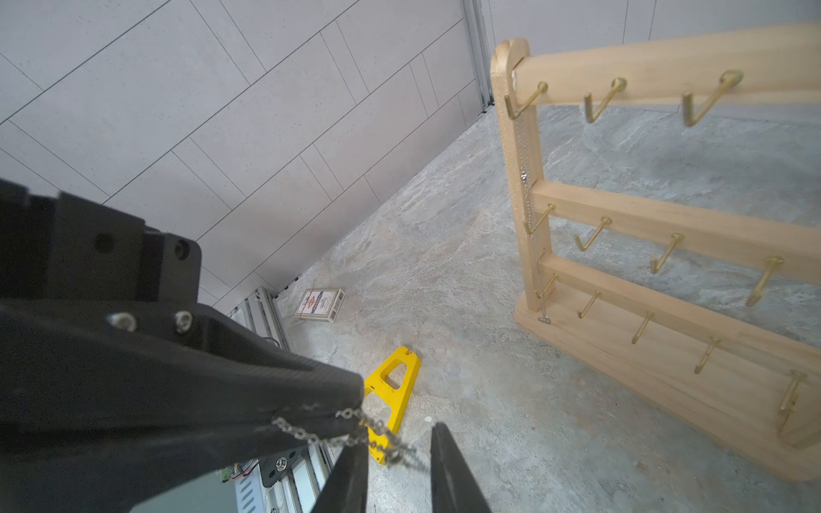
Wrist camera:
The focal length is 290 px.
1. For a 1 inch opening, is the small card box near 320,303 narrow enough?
no
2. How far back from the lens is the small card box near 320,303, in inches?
22 inches
